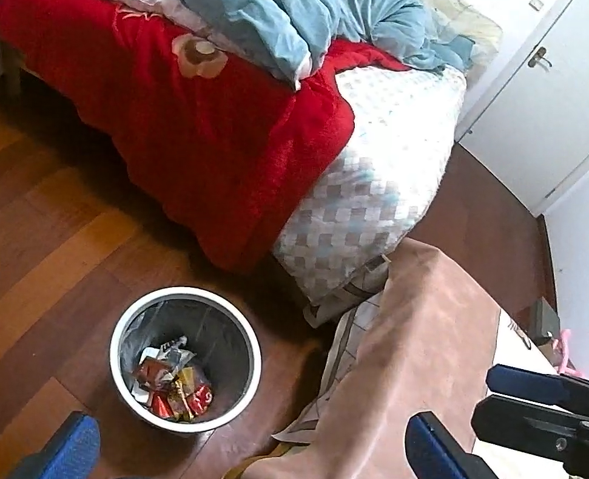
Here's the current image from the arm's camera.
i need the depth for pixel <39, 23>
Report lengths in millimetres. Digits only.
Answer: 790
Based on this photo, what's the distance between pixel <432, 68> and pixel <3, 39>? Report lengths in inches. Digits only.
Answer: 69.9
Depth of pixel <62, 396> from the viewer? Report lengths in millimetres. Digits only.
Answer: 641
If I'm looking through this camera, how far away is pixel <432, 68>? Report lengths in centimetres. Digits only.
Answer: 159.1
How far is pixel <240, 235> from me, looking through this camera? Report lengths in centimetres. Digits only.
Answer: 85.7
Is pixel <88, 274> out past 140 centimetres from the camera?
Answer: No.
